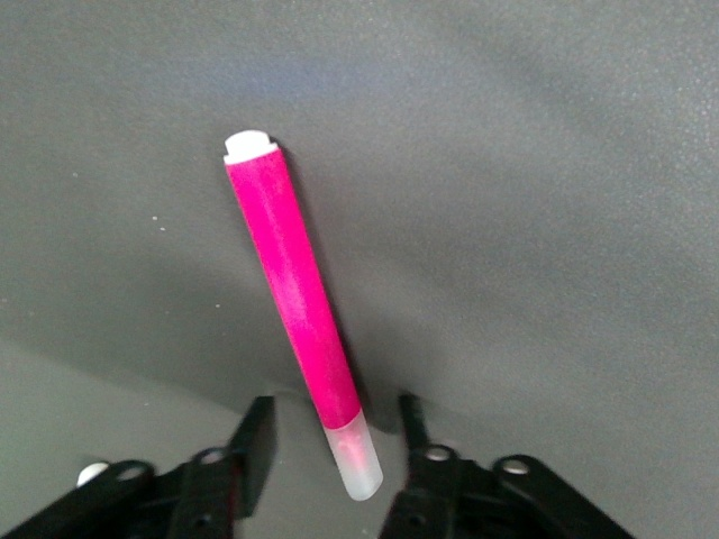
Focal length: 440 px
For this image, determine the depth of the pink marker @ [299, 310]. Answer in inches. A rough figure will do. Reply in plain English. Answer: The pink marker @ [299, 310] has a depth from the camera of 5 in.
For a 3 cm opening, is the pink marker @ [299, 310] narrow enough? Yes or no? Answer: Yes.
